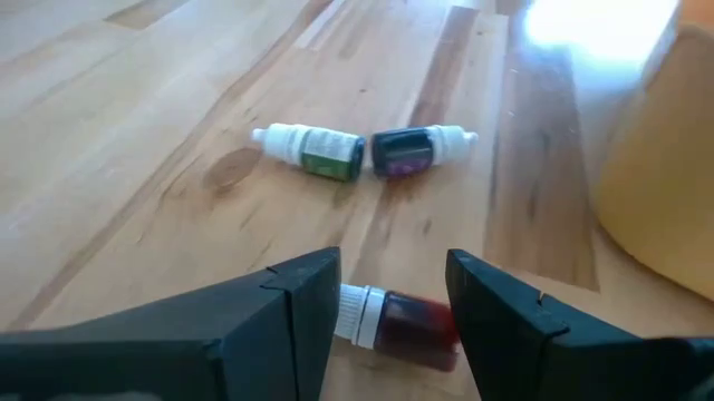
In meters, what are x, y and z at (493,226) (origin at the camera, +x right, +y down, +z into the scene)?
(0.053, 0.009, 0.148)

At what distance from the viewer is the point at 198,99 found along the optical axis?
0.189 metres

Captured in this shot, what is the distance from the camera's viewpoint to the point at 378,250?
138mm

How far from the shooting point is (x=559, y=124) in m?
0.197

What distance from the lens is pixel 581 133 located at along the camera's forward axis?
193 mm

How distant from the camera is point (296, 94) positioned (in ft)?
0.649

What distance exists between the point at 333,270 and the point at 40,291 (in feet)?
0.336

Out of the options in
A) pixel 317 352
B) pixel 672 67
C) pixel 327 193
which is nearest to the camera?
pixel 317 352

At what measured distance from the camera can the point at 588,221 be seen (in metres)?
0.154

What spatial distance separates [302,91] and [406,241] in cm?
10.8

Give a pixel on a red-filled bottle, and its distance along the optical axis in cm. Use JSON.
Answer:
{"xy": [404, 318], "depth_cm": 10.6}

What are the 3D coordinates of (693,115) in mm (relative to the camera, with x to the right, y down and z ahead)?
(90, -24, 98)

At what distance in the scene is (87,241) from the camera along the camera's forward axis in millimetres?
131

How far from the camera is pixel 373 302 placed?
10.9cm

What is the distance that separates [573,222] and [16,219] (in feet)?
0.723

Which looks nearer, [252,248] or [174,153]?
[252,248]

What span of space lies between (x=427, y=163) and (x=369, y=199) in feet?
0.100

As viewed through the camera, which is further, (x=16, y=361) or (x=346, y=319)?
(x=346, y=319)
